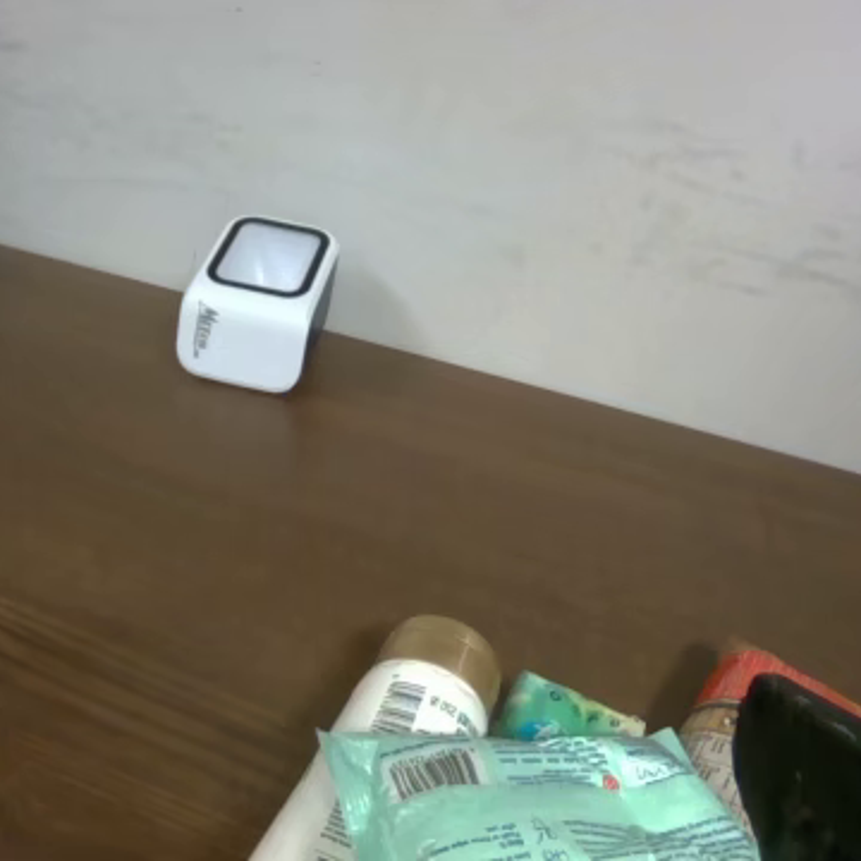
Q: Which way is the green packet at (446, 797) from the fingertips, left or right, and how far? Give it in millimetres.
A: Right: 24 millimetres
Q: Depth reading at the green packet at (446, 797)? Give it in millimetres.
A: 203 millimetres
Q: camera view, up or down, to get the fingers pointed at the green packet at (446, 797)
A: Down
